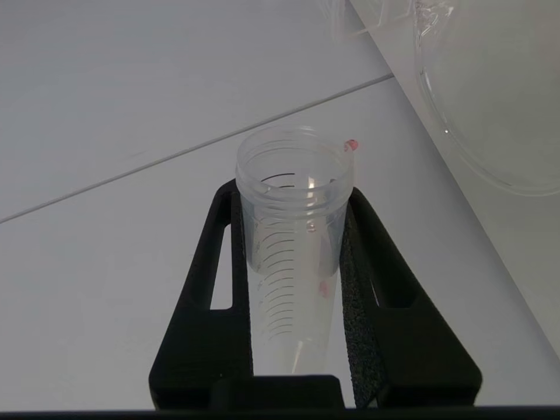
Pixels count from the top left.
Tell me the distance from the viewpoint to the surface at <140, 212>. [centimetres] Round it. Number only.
39
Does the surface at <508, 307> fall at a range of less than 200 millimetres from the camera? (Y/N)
N
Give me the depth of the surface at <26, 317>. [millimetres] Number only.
365
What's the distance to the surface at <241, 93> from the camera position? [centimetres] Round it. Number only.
43
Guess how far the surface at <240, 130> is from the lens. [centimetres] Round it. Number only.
41
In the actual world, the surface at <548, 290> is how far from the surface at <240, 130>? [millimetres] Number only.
317
